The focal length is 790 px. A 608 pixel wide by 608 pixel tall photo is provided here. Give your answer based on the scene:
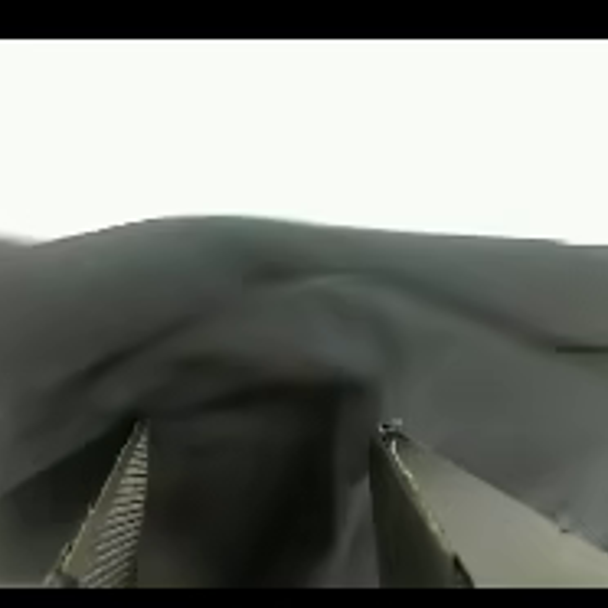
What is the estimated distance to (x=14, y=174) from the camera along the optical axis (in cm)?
15.7

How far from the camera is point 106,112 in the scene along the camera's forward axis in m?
0.164

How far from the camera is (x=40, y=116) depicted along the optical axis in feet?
0.514

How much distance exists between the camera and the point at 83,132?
163 mm

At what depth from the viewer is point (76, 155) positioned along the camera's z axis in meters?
0.163

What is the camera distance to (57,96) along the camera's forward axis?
0.157m
